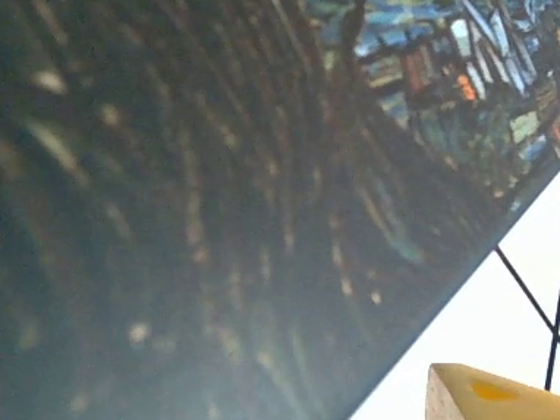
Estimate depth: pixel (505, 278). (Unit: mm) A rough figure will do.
Pixel (505, 278) sits about 202 millimetres away.
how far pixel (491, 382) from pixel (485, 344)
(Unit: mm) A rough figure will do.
Approximately 107 millimetres.
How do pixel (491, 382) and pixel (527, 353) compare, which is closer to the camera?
Pixel (491, 382), by the look of it.
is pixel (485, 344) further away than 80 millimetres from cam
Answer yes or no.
yes
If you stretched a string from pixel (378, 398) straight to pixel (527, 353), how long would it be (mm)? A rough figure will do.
My estimate is 82 millimetres.
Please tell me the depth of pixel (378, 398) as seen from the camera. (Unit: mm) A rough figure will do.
Maybe 143 millimetres.
